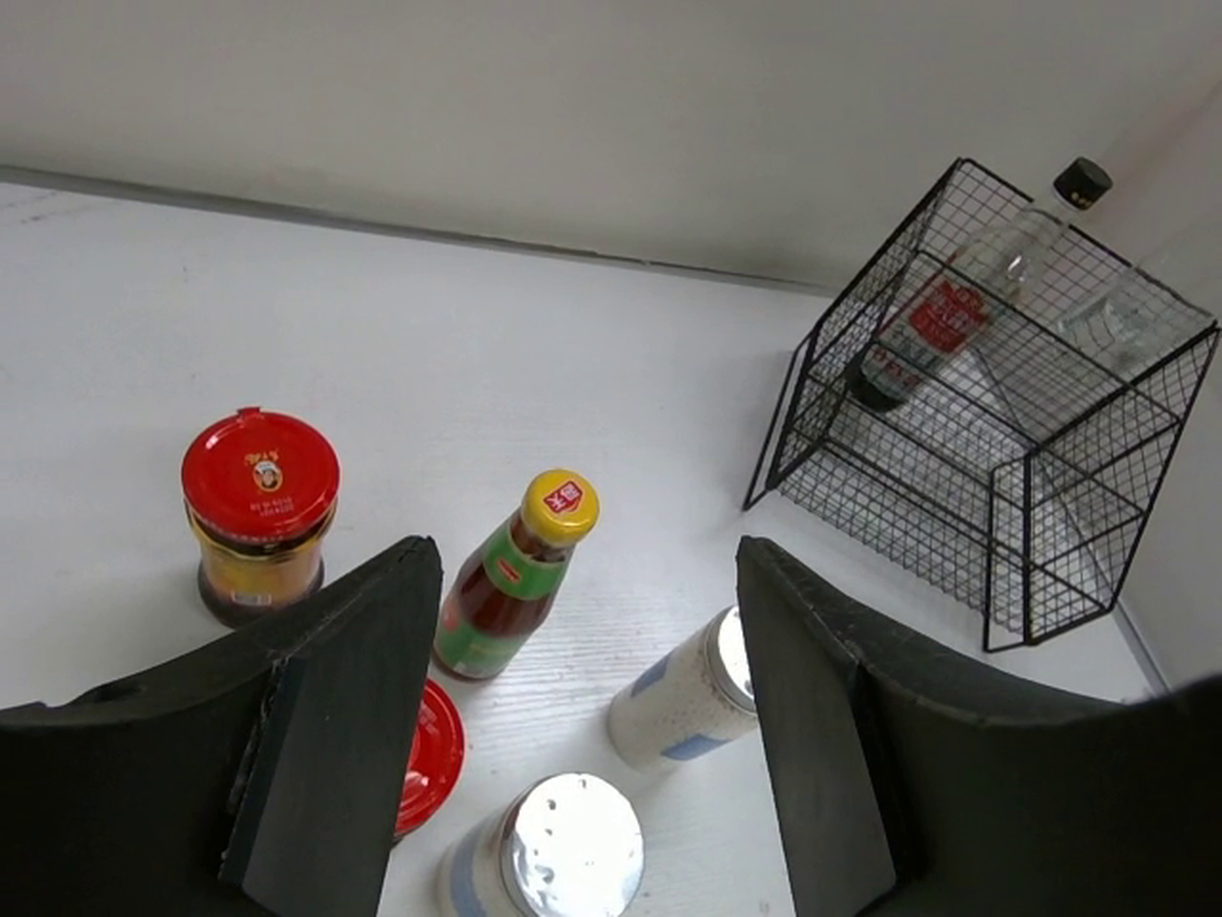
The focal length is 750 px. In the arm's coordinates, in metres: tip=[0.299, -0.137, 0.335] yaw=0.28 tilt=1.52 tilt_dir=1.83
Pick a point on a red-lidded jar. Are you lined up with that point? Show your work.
Red-lidded jar: pixel (260, 472)
Going straight down, the gripper lands at: (423, 778)
Error right in the picture ≈ -0.091 m
Error up in the picture ≈ 0.120 m
Picture right, in the arm's axes = (cos(yaw), sin(yaw)) = (cos(0.28), sin(0.28)) = (0.961, 0.276)
Picture up, in the arm's axes = (-sin(yaw), cos(yaw)) = (-0.276, 0.961)
Move = error right · picture right + error up · picture up = -0.091 · (0.961, 0.276) + 0.120 · (-0.276, 0.961) = (-0.121, 0.090) m
Target = tip + move = (0.299, -0.137) + (-0.121, 0.090) = (0.178, -0.047) m
Distance to move = √((-0.121)² + 0.090²) = 0.151 m
Lined up (within 0.02 m)? 0.151 ≥ 0.02, so no
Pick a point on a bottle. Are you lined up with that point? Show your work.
Bottle: pixel (499, 602)
Going straight down, the gripper lands at: (423, 778)
Error right in the picture ≈ 0.027 m
Error up in the picture ≈ 0.088 m
Picture right, in the arm's axes = (cos(yaw), sin(yaw)) = (cos(0.28), sin(0.28)) = (0.961, 0.276)
Picture up, in the arm's axes = (-sin(yaw), cos(yaw)) = (-0.276, 0.961)
Move = error right · picture right + error up · picture up = 0.027 · (0.961, 0.276) + 0.088 · (-0.276, 0.961) = (0.002, 0.092) m
Target = tip + move = (0.299, -0.137) + (0.002, 0.092) = (0.301, -0.045) m
Distance to move = √(0.002² + 0.092²) = 0.092 m
Lined up (within 0.02 m)? 0.092 ≥ 0.02, so no
